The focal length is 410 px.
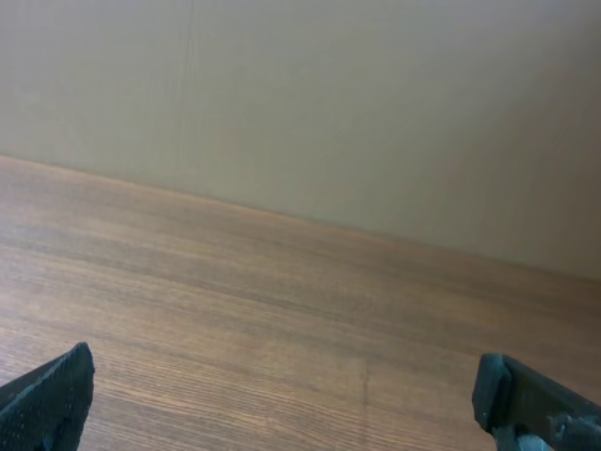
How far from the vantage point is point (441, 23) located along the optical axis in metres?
0.518

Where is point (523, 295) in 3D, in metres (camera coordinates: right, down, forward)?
(0.304, 0.095, 0.558)

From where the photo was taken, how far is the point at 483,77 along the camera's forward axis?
541 millimetres

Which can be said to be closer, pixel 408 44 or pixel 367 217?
pixel 408 44

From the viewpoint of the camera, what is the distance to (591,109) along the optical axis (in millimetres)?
548

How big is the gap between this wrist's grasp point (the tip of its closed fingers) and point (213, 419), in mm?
232

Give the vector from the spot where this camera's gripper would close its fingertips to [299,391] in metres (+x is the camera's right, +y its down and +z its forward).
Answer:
(0.002, 0.101, 0.236)

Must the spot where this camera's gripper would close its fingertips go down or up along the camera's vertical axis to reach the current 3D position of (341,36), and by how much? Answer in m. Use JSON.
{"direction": "up", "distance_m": 0.283}

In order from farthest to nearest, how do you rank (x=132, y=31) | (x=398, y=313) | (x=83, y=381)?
(x=132, y=31) > (x=398, y=313) > (x=83, y=381)

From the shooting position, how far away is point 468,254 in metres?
0.637

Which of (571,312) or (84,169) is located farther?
(84,169)

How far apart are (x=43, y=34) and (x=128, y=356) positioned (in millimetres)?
494

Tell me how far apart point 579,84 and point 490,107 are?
0.111m

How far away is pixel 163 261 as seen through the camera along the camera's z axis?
459 millimetres

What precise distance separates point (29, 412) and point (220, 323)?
1.053 feet

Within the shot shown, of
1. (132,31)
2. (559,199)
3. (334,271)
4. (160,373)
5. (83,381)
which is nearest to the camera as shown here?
(83,381)

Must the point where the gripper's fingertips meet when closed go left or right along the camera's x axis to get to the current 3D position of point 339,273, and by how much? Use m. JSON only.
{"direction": "right", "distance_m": 0.052}

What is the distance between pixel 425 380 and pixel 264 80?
0.425 meters

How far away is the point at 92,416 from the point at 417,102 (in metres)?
0.515

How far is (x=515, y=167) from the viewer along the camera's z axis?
1.932 ft

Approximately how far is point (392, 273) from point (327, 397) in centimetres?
24.3

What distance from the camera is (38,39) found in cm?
56.0

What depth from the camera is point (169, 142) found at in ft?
2.002

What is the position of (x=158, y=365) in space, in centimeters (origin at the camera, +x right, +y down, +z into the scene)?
(-11.5, 11.3, 32.5)

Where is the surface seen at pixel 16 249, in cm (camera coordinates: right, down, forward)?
(-30.4, 2.6, 42.3)

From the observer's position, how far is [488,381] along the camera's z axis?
0.094 metres
